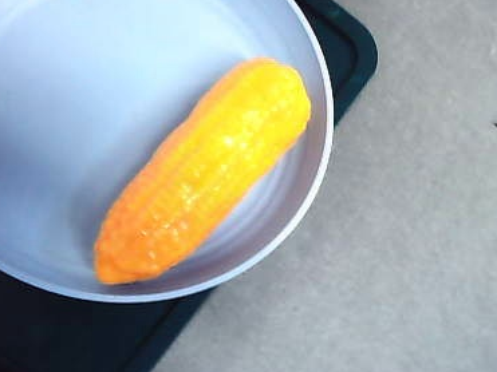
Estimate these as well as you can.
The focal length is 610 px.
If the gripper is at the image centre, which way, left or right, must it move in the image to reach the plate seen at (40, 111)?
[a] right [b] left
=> b
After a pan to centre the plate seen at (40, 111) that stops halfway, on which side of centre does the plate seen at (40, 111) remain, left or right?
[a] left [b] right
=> a
